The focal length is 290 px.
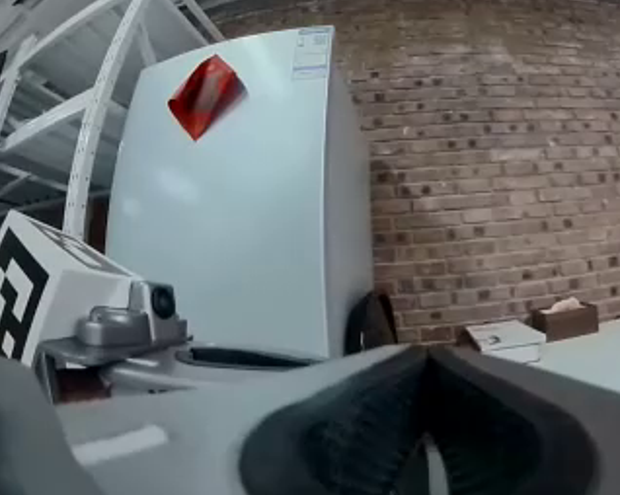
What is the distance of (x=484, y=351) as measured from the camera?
0.701 meters

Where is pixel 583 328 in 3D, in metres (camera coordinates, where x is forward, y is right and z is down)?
(0.710, 0.862, 0.322)

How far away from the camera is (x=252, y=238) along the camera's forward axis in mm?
549

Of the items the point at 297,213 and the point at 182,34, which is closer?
the point at 297,213

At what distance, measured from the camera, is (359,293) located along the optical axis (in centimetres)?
77.6

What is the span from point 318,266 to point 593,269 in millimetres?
1073

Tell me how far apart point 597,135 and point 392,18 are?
111.4 centimetres

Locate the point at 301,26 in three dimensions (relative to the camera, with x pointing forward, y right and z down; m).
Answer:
(1.296, -0.125, -1.065)

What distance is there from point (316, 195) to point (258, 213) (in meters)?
0.109

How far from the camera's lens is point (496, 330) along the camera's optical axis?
834 mm

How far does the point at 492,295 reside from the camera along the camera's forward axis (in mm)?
943

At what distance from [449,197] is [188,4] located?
1.182 m

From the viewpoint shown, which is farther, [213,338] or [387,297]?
[387,297]

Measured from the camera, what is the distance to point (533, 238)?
0.892 metres

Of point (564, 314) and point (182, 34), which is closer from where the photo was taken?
point (564, 314)

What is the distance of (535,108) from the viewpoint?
0.892m

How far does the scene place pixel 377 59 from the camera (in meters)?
1.145

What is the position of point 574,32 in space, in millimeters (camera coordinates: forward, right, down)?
(810, 1185, -1053)

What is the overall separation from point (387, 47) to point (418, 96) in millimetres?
302

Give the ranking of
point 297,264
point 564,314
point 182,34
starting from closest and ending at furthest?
point 297,264, point 564,314, point 182,34

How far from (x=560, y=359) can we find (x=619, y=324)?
1.369 feet

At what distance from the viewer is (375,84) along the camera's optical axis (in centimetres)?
113.9

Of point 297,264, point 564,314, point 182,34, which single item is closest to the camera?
point 297,264
